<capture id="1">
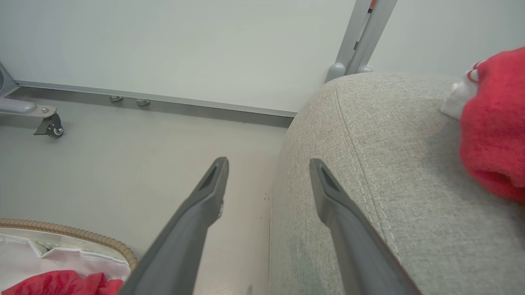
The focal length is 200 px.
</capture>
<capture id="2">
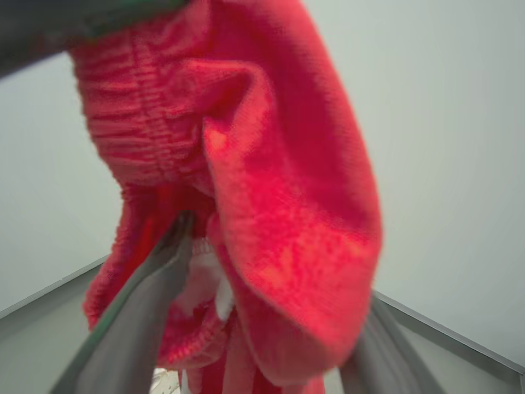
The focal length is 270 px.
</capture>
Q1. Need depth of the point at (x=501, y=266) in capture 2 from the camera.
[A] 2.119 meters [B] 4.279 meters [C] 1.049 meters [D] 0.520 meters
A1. D

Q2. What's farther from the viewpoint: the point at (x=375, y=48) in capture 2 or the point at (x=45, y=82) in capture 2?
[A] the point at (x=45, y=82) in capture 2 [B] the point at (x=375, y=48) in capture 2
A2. B

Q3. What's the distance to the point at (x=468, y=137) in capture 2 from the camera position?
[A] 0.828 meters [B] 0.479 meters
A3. B

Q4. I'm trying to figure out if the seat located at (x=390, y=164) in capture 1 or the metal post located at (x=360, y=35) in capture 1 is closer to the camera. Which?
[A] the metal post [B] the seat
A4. B

